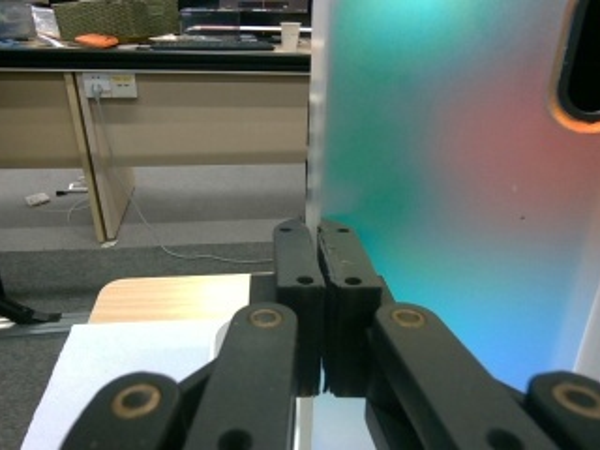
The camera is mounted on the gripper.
Compute the depth of the point at (x=229, y=214) in camera coordinates. Round it. Don't use digits. Answer: two hundred one centimetres
Do you think the point at (x=152, y=220) or the case at (x=462, y=188) is closer to the camera? Answer: the case at (x=462, y=188)
Estimate depth: the point at (x=332, y=368). Round it. Don't use digits. Answer: eight centimetres
Quick check: how far is the point at (x=152, y=220) from the case at (x=462, y=188)? Round it. Don't use digits. Answer: one hundred ninety-two centimetres
What is the depth value of the point at (x=119, y=195)? Round it. Don't use digits. Answer: one hundred eighty-five centimetres
Please determine how far apart the point at (x=529, y=300) and the point at (x=229, y=214) are. Round it. Don't use digits. Answer: one hundred ninety-two centimetres
